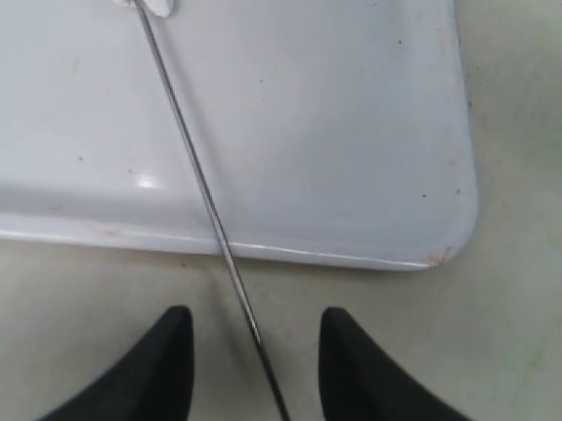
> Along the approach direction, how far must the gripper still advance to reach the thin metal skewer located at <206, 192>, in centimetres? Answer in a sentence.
The along-axis distance from the fingertips to the thin metal skewer located at <206, 192> works out to 4.2 centimetres.
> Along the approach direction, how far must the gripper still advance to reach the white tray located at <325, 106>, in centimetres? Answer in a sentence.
The along-axis distance from the fingertips to the white tray located at <325, 106> works out to 7.4 centimetres.
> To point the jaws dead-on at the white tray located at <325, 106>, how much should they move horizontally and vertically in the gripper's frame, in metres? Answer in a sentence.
The sideways and vertical offset from the gripper's axis to the white tray located at <325, 106> is 0.024 metres to the right and 0.047 metres up.
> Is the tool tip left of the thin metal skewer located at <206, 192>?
no
